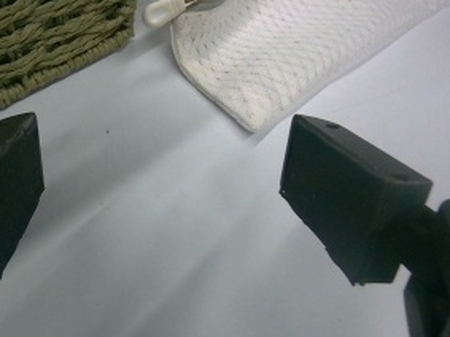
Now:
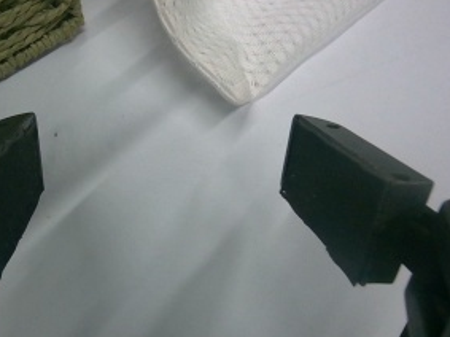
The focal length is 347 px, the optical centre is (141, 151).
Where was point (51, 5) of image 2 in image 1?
[108, 17]
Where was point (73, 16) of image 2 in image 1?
[126, 28]
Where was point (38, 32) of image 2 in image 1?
[96, 40]
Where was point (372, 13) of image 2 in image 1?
[396, 43]
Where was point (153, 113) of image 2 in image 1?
[194, 119]
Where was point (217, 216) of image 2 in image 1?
[251, 215]
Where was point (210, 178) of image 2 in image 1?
[245, 181]
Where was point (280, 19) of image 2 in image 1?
[311, 43]
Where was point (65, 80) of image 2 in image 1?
[115, 84]
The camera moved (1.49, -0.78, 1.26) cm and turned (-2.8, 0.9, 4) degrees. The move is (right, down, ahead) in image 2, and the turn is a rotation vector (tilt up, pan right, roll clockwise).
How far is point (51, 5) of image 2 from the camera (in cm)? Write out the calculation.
In image 1: (108, 17)
Lens distortion: small
Without the rotation = (108, 17) rotated by (2.8, -0.9, -4) degrees = (92, 0)
Parallax in x = 92 − 51 = 41 px
Pixels from centre = 92 − 141 = -49 px
Depth = (focal length × move right − pixels from centre × move ahead) / parallax = (347 × 1.49 − (-49) × 1.26) / 41 = (517.03 − (-61.74)) / 41 = 578.77 / 41 = 14.1 cm
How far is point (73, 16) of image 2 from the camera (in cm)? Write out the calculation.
In image 1: (126, 28)
Lens distortion: small
Without the rotation = (126, 28) rotated by (2.8, -0.9, -4) degrees = (111, 10)
Parallax in x = 111 − 73 = 38 px
Pixels from centre = 111 − 141 = -30 px
Depth = (focal length × move right − pixels from centre × move ahead) / parallax = (347 × 1.49 − (-30) × 1.26) / 38 = (517.03 − (-37.8)) / 38 = 554.83 / 38 = 14.6 cm
